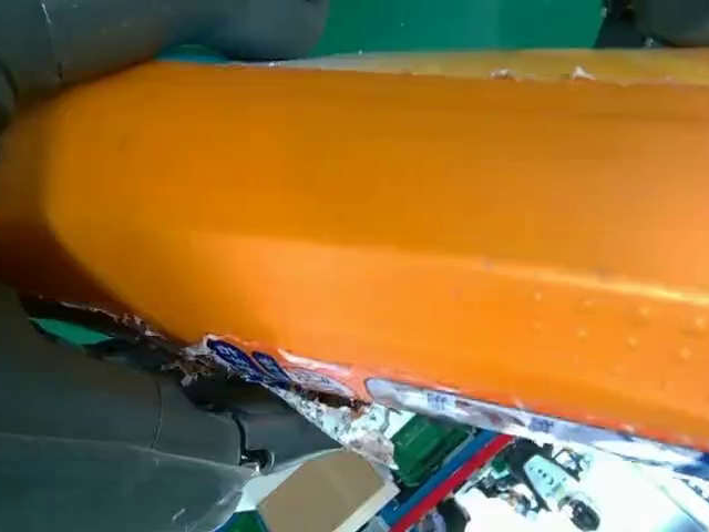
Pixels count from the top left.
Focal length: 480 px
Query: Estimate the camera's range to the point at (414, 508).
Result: 209.2 centimetres
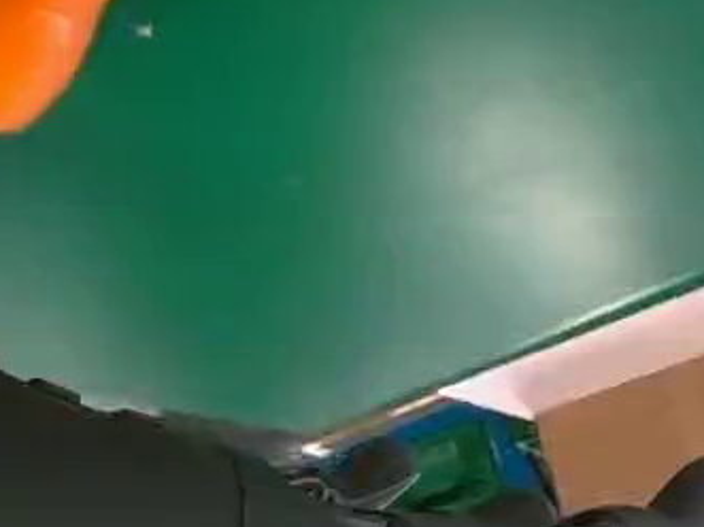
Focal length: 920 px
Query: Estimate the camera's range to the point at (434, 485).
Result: 244.7 centimetres
